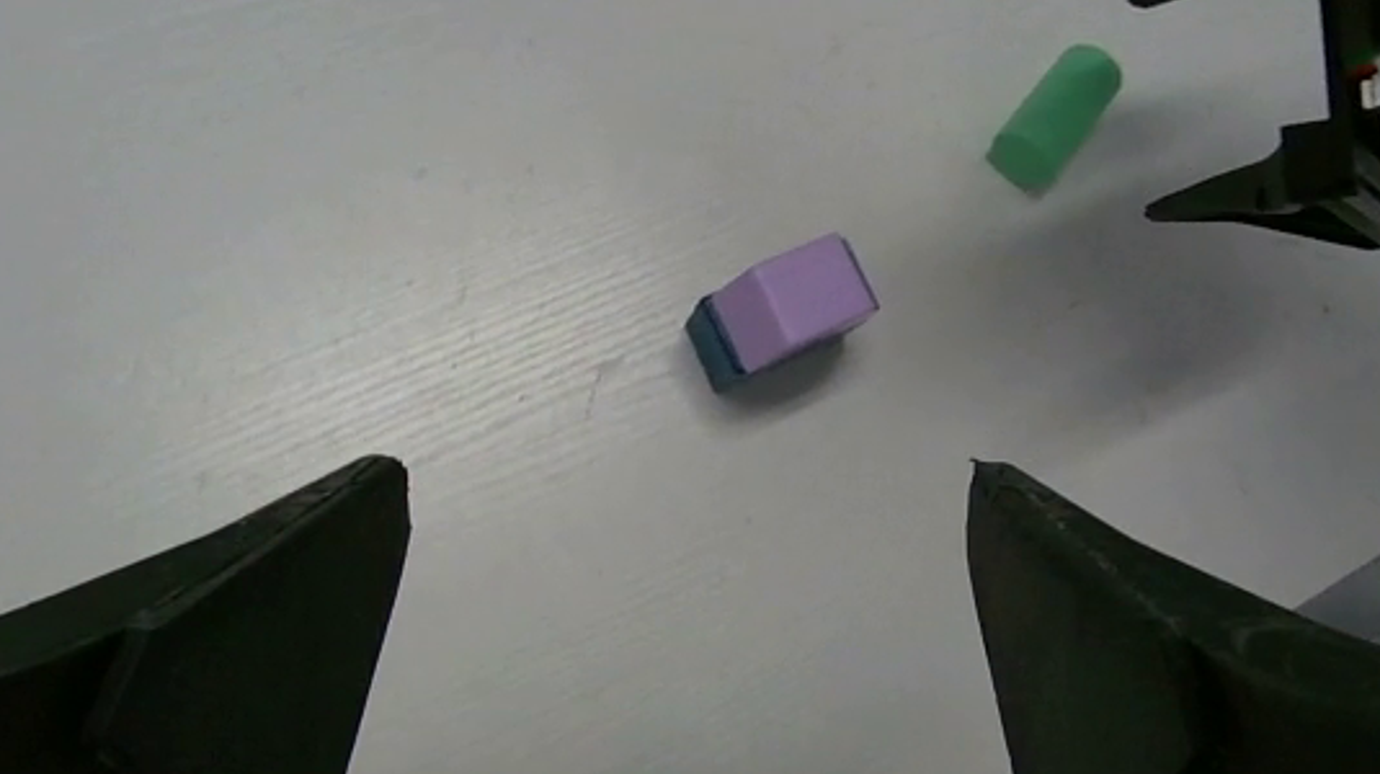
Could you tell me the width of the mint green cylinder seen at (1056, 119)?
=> 3.1 centimeters
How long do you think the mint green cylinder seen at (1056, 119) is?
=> 6.7 centimeters
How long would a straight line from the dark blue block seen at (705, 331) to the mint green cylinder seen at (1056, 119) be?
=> 18.0 centimeters
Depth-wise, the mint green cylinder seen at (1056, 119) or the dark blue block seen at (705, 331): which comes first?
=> the dark blue block
